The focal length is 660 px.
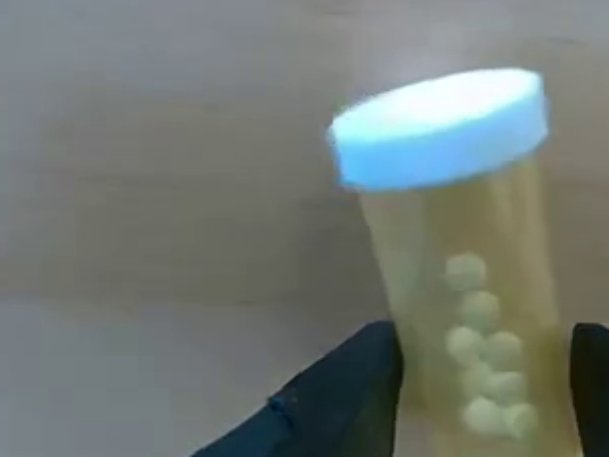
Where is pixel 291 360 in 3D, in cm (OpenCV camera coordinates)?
(-0.2, 2.3, 11.6)

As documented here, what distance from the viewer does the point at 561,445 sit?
0.102 metres

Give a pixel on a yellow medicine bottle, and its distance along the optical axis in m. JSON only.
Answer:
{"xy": [469, 325], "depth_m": 0.095}

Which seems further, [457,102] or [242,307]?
[242,307]

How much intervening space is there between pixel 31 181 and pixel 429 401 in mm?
71

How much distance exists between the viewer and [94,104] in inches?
4.15

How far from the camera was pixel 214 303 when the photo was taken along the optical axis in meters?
0.114

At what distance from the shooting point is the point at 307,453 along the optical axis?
2.51 inches

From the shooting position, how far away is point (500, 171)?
8.9cm

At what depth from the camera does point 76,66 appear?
104 millimetres

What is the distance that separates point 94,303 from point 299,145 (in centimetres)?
4.4

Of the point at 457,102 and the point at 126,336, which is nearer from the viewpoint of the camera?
the point at 457,102

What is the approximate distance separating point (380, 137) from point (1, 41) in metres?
0.057

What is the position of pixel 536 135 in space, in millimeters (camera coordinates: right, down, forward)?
(33, -14, 90)

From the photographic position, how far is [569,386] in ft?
0.322

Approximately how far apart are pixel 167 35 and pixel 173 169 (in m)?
0.020

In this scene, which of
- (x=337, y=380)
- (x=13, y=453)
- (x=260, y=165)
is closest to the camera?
(x=337, y=380)

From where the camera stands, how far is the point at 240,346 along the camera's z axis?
11.7 centimetres
